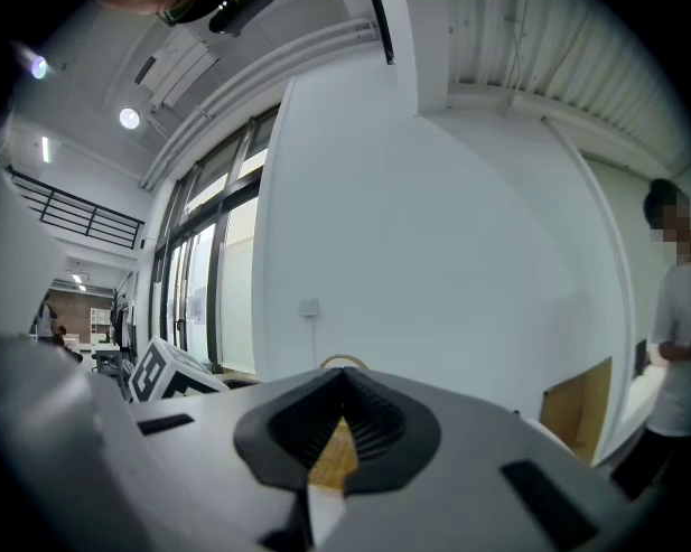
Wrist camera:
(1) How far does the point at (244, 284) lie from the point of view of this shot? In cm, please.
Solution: 136.5
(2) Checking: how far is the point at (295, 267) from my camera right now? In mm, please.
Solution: 854
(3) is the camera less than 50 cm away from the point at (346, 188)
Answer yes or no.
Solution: No.
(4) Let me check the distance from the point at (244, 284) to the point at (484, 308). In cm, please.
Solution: 166.3
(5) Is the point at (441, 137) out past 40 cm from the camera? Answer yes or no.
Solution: Yes.
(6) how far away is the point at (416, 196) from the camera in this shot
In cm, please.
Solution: 73.9
